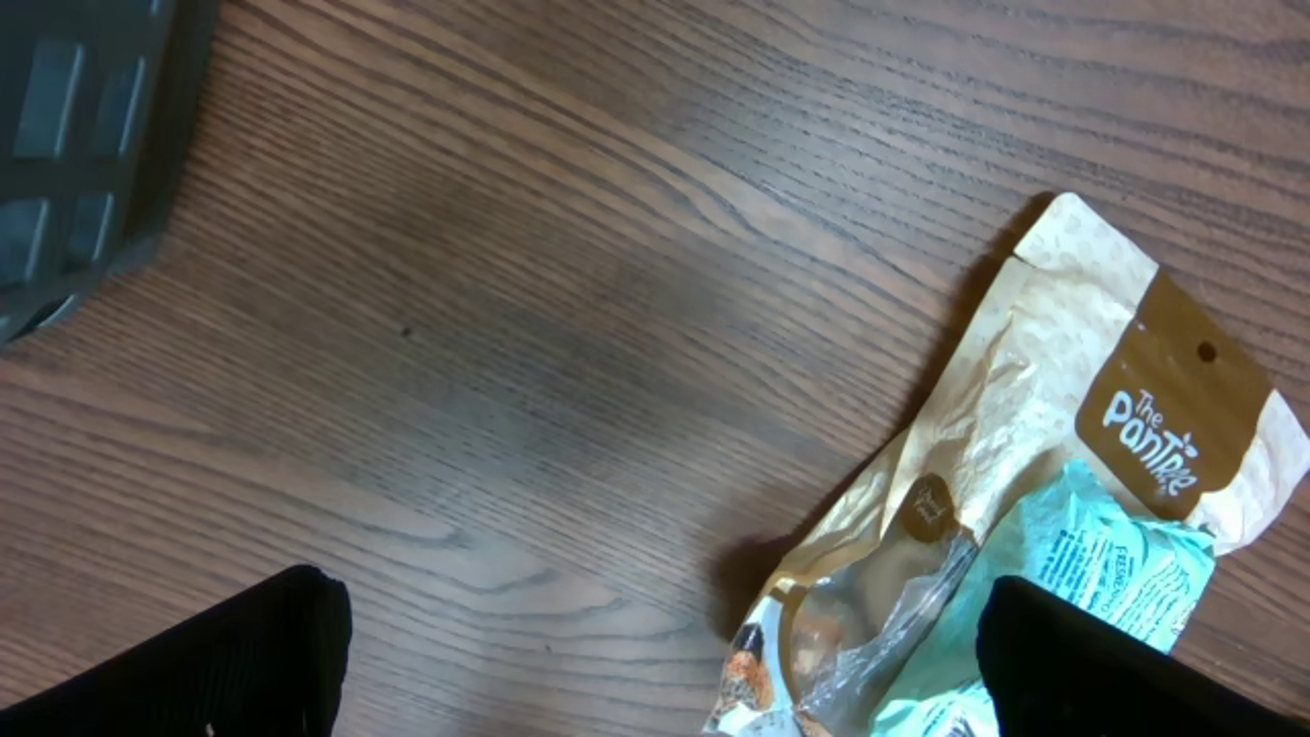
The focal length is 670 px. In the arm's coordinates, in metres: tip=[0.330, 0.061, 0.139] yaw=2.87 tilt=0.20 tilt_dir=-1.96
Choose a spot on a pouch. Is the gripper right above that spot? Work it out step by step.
Pouch: pixel (1024, 535)
Spot straight below the gripper: (645, 359)
Error right in the picture ≈ 0.116 m
Error up in the picture ≈ -0.043 m
Picture right, in the arm's axes = (cos(yaw), sin(yaw)) = (cos(2.87), sin(2.87)) = (-0.963, 0.268)
Picture up, in the arm's axes = (-sin(yaw), cos(yaw)) = (-0.268, -0.963)
Move = error right · picture right + error up · picture up = 0.116 · (-0.963, 0.268) + (-0.043) · (-0.268, -0.963) = (-0.100, 0.072) m
Goal = tip + move = (0.330, 0.061) + (-0.100, 0.072) = (0.230, 0.133) m
Length of the move = √((-0.100)² + 0.072²) = 0.123 m
Lined up (within 0.02 m)? 0.123 ≥ 0.02, so no
